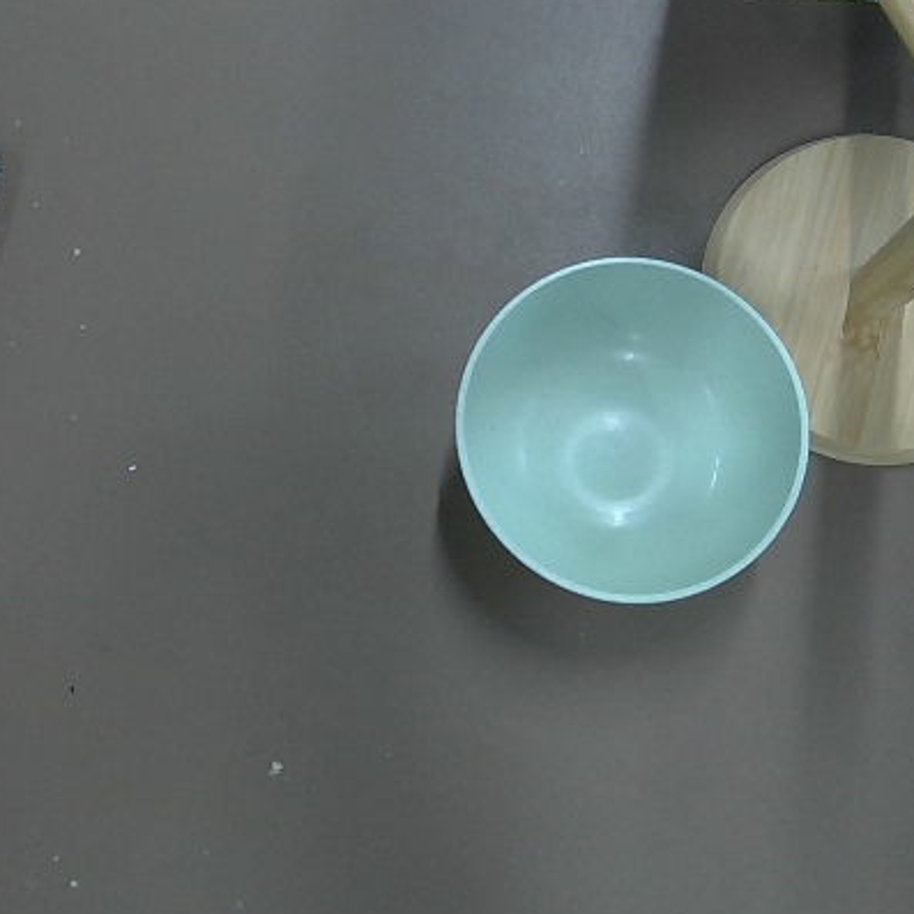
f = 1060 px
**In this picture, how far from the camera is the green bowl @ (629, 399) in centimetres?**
The green bowl @ (629, 399) lies at roughly 45.2 cm from the camera.

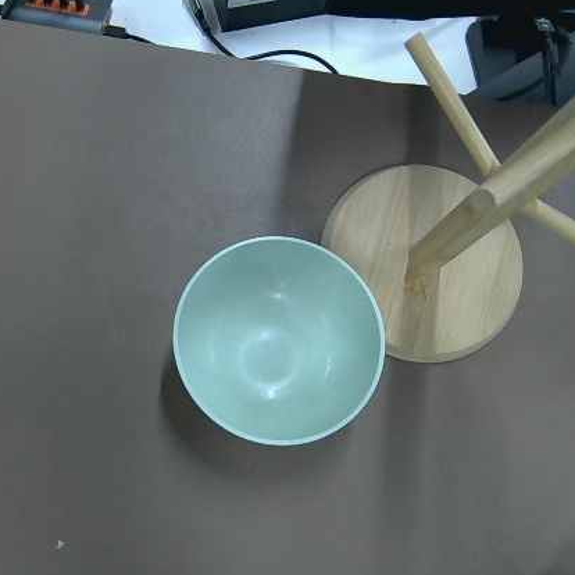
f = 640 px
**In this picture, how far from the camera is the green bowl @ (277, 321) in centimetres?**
The green bowl @ (277, 321) lies at roughly 45.3 cm from the camera.

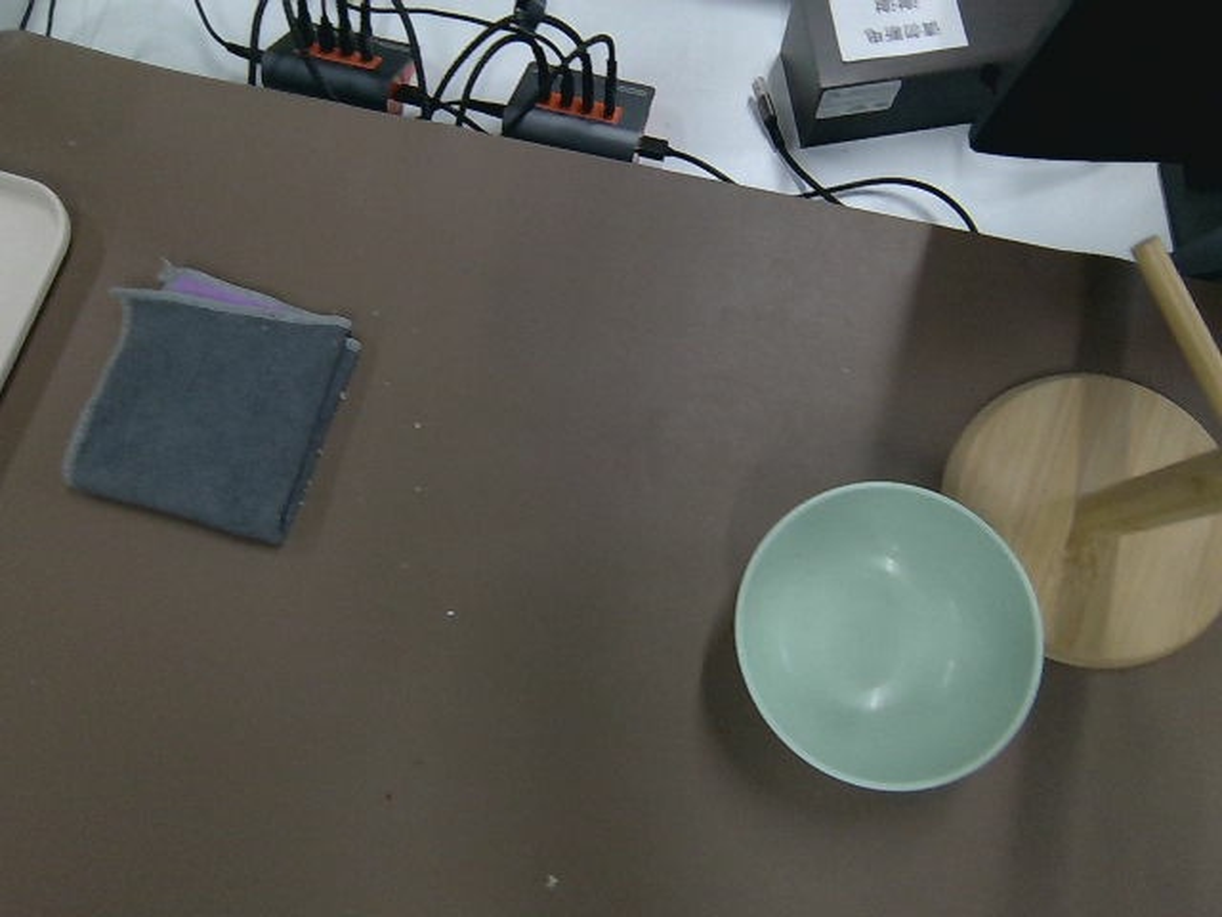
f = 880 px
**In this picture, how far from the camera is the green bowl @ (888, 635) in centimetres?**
The green bowl @ (888, 635) lies at roughly 43.4 cm from the camera.

